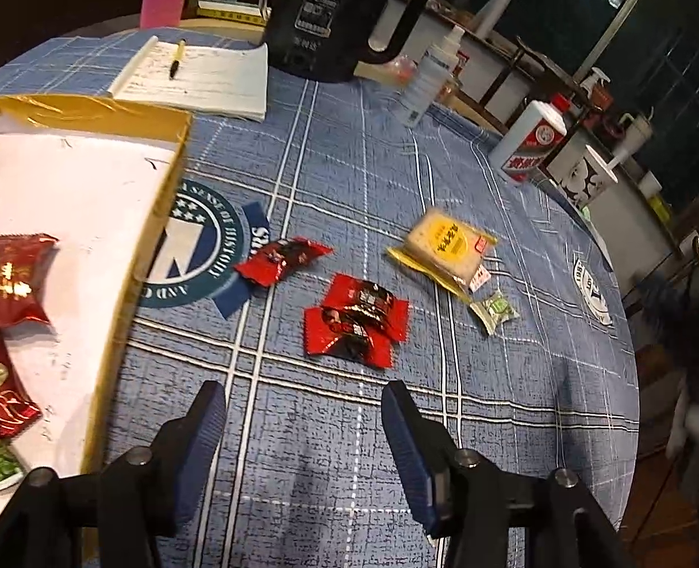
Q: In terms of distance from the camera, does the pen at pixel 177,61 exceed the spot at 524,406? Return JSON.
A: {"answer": true}
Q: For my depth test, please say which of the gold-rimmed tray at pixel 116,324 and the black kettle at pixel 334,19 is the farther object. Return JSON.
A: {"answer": "black kettle"}
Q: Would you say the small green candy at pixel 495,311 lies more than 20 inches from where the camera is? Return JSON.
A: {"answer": false}
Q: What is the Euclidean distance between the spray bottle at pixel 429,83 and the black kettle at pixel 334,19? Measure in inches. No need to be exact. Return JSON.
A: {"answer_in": 6}
